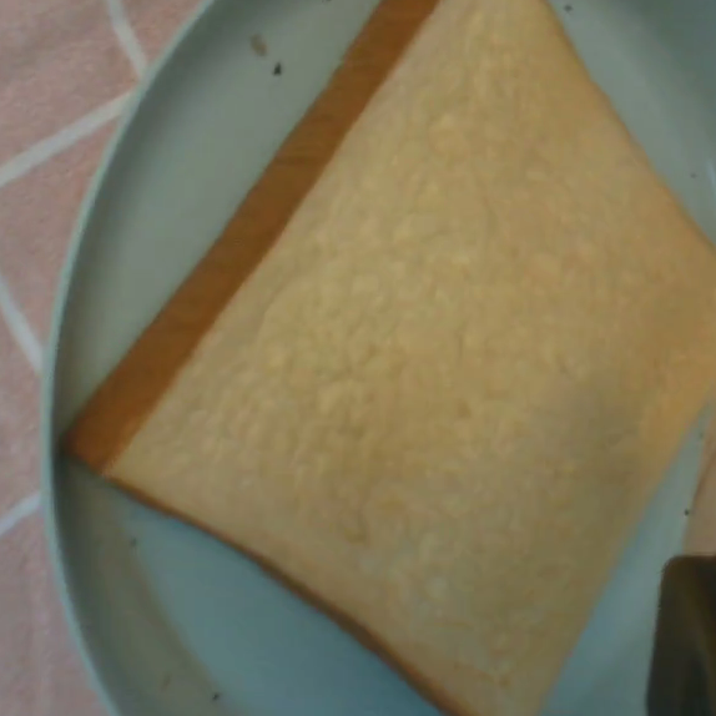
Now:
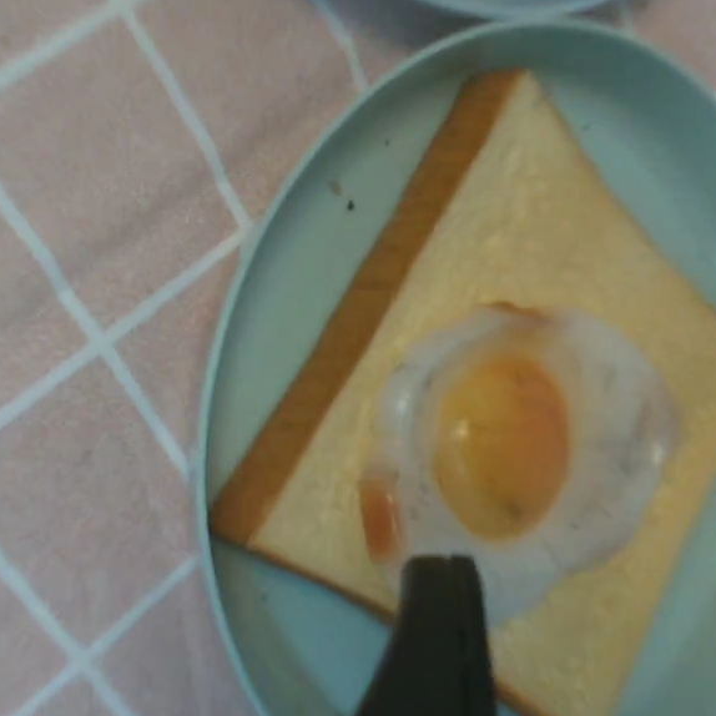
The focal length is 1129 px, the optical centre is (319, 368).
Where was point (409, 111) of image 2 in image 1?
out of view
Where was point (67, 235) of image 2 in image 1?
out of view
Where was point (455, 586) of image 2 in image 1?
on the gripper
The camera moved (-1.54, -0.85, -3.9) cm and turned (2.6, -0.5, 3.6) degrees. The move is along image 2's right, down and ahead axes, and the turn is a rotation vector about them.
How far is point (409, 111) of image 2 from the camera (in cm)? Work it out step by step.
Match in image 1: out of view, so can't triangulate
Depth ≈ 24.7 cm
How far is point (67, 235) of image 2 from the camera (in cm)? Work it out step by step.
Match in image 1: out of view, so can't triangulate
Depth ≈ 21.0 cm
